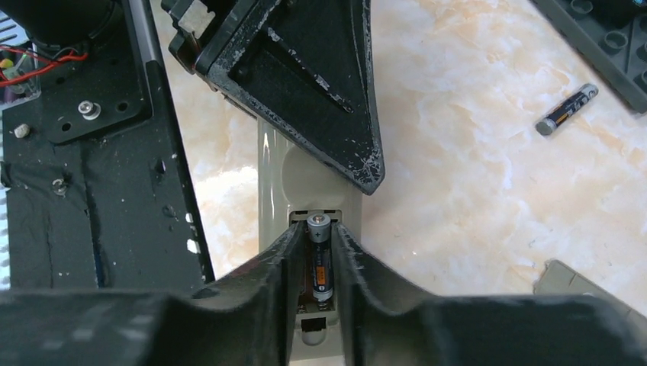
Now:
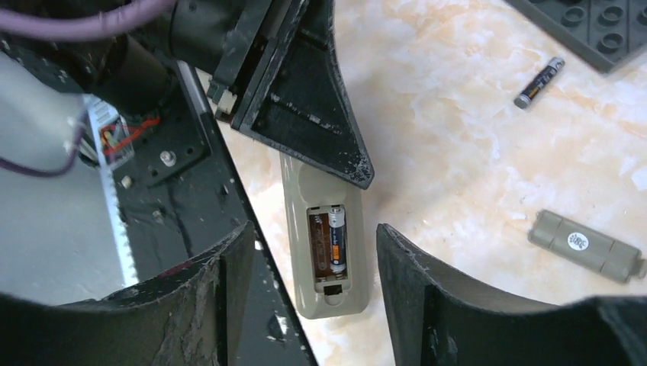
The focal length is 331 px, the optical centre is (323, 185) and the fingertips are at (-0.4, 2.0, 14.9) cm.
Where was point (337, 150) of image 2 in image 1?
[343, 135]
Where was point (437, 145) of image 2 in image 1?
[441, 159]
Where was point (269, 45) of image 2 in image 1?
out of view
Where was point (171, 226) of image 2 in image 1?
[76, 201]
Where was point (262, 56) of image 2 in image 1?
out of view
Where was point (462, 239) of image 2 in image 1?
[456, 280]
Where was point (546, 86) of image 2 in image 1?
[573, 115]
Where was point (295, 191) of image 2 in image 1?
[276, 181]
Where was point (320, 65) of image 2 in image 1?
[341, 6]
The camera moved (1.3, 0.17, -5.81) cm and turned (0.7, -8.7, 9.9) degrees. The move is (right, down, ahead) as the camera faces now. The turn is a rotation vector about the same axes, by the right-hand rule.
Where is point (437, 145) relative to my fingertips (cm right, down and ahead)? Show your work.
In image 1: (441, 159)
Lens distortion: small
Corrected for the turn = (441, 159) rotated by (-0.7, 8.7, -9.9) degrees = (494, 136)
Disparity in x = 494 − 437 = 57 px
Pixels from centre = 494 − 323 = 171 px
Depth = (focal length × move right − pixels from centre × move ahead) / disparity = (331 × 1.3 − 171 × (-5.81)) / 57 = (430.3 − (-993.51)) / 57 = 1423.81 / 57 = 25.0 cm
Right of the camera = (x − centre x) × depth / focal length = (437 − 323) × 25.0 / 331 = 8.6 cm
Down from the camera = (y − centre y) × depth / focal length = (145 − 185) × 25.0 / 331 = -3.0 cm
Offset = (right, down, depth) − fingertips = (8.6, -3.0, 25.0) − (-0.4, 2.0, 14.9) = (9.0, -5.0, 10.1) cm
Would closing now pinch that exact spot? no
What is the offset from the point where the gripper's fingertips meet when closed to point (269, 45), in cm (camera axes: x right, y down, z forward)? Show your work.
In image 1: out of view, so can't triangulate
Depth ≈ 16.2 cm
Right of the camera = (x − centre x) × depth / focal length = (269 − 323) × 16.2 / 331 = -2.6 cm
Down from the camera = (y − centre y) × depth / focal length = (45 − 185) × 16.2 / 331 = -6.9 cm
Offset = (right, down, depth) − fingertips = (-2.6, -6.9, 16.2) − (-0.4, 2.0, 14.9) = (-2.2, -8.9, 1.3) cm
Would closing now pinch that exact spot? no
